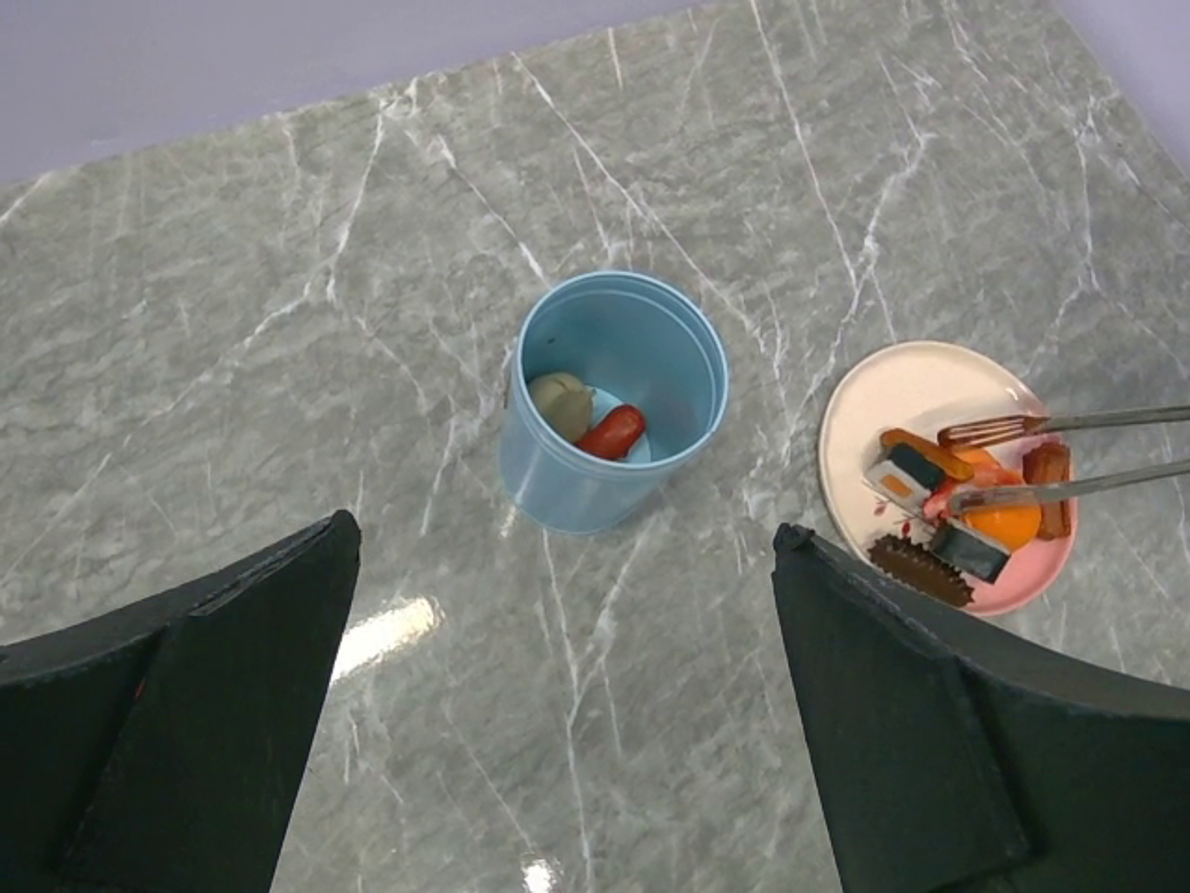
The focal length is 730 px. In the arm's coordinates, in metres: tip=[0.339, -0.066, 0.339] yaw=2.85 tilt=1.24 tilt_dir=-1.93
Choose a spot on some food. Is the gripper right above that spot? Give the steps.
Food: pixel (608, 441)
Going straight down, the gripper lands at: (494, 656)
Error right in the picture ≈ 0.064 m
Error up in the picture ≈ 0.130 m
Picture right, in the arm's axes = (cos(yaw), sin(yaw)) = (cos(2.85), sin(2.85)) = (-0.958, 0.287)
Picture up, in the arm's axes = (-sin(yaw), cos(yaw)) = (-0.287, -0.958)
Move = error right × picture right + error up × picture up = 0.064 × (-0.958, 0.287) + 0.130 × (-0.287, -0.958) = (-0.099, -0.106) m
Goal = tip + move = (0.339, -0.066) + (-0.099, -0.106) = (0.240, -0.172) m
Distance to move = √((-0.099)² + (-0.106)²) = 0.145 m
Lined up (within 0.02 m)? 0.145 ≥ 0.02, so no
